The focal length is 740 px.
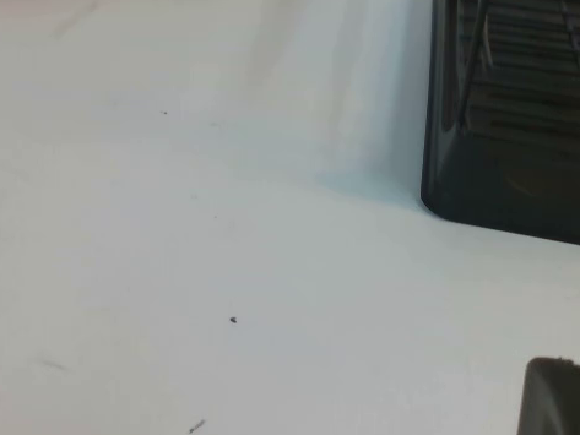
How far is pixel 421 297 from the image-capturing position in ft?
0.998

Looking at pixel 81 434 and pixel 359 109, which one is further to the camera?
pixel 359 109

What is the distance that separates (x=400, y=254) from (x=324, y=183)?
61 millimetres

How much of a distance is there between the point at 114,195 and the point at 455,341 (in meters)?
0.170

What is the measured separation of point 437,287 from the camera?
30.9 centimetres

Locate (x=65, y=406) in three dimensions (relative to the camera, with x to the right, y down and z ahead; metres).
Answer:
(-0.077, 0.065, 0.253)

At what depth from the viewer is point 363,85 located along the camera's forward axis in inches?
17.65

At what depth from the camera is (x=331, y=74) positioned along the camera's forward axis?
457 mm

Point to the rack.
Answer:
(563,112)

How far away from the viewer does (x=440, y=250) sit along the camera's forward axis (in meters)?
0.329

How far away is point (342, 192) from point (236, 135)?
0.073 metres

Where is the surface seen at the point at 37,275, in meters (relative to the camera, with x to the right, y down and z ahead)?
(-0.103, 0.024, 0.304)

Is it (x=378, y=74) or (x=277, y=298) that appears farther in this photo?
(x=378, y=74)

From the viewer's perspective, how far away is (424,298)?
0.996ft

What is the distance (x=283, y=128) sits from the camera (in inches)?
15.98

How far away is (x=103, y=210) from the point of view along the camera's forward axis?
341 millimetres

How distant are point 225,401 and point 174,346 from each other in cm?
3.3
